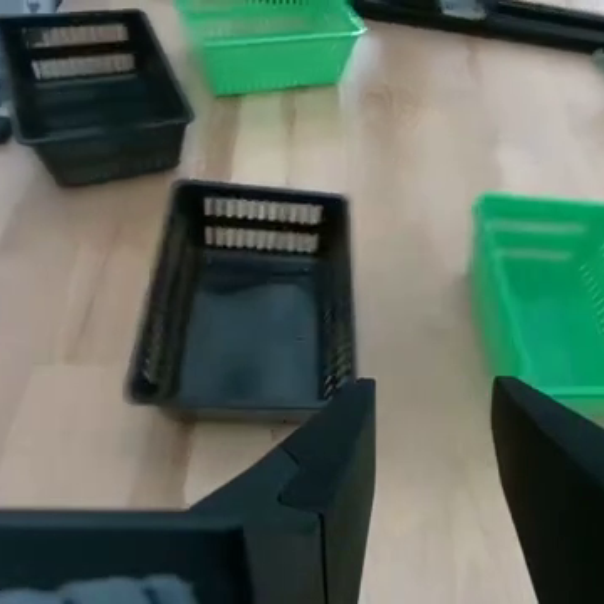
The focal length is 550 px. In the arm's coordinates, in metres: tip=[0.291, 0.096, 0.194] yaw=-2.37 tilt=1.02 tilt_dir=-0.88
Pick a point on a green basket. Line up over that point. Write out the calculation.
Green basket: pixel (270, 44)
Going straight down, the gripper lands at: (355, 589)
Offset right in the picture ≈ -0.087 m
Offset up in the picture ≈ 0.390 m
Picture right, in the arm's axes = (cos(yaw), sin(yaw)) = (cos(-2.37), sin(-2.37)) = (-0.717, -0.697)
Picture up, in the arm's axes = (-sin(yaw), cos(yaw)) = (0.697, -0.717)
Move = offset right × picture right + offset up × picture up = -0.087 × (-0.717, -0.697) + 0.390 × (0.697, -0.717) = (0.334, -0.219) m
Target = tip + move = (0.291, 0.096) + (0.334, -0.219) = (0.625, -0.123) m
Distance to move = √(0.334² + (-0.219)²) = 0.399 m
Lined up before the move (within 0.02 m)? 0.399 ≥ 0.02, so no
